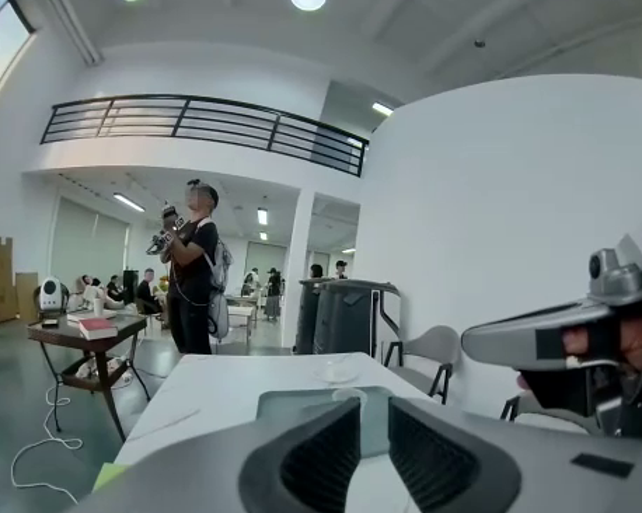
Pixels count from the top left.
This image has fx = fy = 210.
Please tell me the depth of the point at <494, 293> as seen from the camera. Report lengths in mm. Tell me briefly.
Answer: 1046 mm or so.
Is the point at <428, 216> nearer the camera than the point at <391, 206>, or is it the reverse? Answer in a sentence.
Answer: The point at <428, 216> is nearer the lens.
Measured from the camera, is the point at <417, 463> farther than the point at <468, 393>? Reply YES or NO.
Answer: NO.
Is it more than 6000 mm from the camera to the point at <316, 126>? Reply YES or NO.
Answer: NO.
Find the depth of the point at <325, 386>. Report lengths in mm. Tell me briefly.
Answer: Estimated at 539 mm.
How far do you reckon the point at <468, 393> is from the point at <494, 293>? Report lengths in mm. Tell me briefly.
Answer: Best guess: 720 mm.
